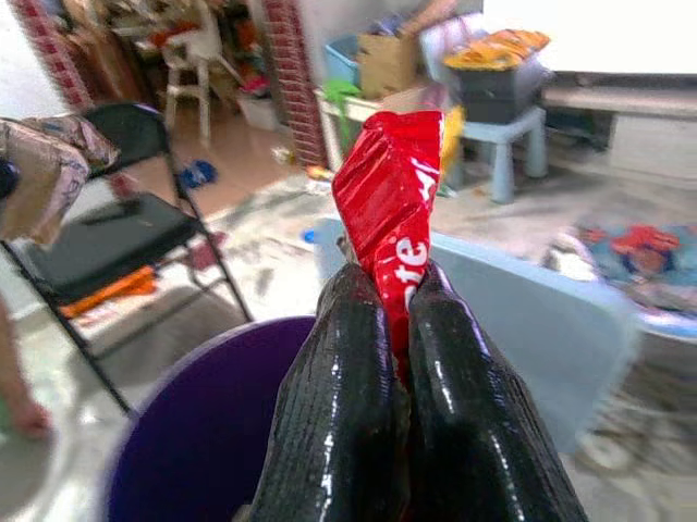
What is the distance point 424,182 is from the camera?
3.59 inches

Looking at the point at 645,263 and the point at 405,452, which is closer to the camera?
the point at 405,452

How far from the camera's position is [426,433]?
0.197ft

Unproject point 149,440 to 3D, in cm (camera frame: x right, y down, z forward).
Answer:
(-18.0, 16.7, 40.1)

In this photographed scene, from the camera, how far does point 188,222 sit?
46.27 inches

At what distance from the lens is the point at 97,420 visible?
1.17 m

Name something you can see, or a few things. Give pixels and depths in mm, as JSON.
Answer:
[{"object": "red wrapper", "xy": [392, 195], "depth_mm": 89}]

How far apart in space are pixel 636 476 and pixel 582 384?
643 mm

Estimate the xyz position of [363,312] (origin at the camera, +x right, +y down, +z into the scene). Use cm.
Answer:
(0.2, 0.8, 6.7)

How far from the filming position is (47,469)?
1.07 m

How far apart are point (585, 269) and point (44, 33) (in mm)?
1578

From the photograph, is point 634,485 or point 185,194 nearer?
point 634,485

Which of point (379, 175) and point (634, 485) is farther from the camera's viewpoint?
point (634, 485)

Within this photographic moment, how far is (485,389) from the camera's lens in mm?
60

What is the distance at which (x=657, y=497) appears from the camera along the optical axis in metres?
0.82

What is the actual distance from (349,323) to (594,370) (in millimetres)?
399

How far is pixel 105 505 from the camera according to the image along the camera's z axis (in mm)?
336

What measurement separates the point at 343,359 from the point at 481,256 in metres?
0.40
